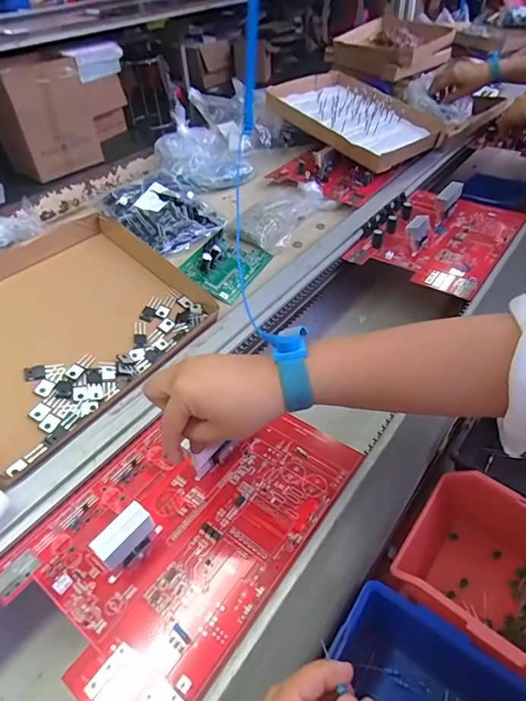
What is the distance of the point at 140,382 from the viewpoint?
19.73 inches

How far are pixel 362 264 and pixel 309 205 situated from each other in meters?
0.178

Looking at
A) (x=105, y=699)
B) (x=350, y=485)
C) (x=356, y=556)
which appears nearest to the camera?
(x=105, y=699)

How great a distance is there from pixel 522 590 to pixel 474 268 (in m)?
0.436

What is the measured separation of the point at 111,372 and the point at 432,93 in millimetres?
1061

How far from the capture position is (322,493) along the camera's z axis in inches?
15.82

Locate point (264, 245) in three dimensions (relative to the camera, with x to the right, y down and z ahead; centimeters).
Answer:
(0.3, -16.7, 70.6)

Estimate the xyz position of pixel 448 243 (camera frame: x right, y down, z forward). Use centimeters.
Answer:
(29.4, -17.0, 70.3)

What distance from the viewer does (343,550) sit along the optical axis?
1.180 ft

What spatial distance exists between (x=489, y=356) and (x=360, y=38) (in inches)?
49.44

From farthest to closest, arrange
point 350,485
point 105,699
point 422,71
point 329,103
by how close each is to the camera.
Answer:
1. point 422,71
2. point 329,103
3. point 350,485
4. point 105,699

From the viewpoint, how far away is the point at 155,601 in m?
0.344

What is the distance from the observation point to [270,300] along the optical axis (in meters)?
0.610

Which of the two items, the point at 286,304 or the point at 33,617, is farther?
the point at 286,304

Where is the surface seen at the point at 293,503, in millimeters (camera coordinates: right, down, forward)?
(28, 137, 396)

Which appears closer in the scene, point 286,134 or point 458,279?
point 458,279

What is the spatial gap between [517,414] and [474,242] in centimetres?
49.3

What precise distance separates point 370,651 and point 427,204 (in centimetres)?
72.8

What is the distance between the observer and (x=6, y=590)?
0.354 m

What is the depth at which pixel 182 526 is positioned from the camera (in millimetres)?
387

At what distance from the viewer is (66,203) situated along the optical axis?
2.592 ft

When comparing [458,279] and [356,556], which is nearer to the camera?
[356,556]

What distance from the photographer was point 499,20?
1.473 m
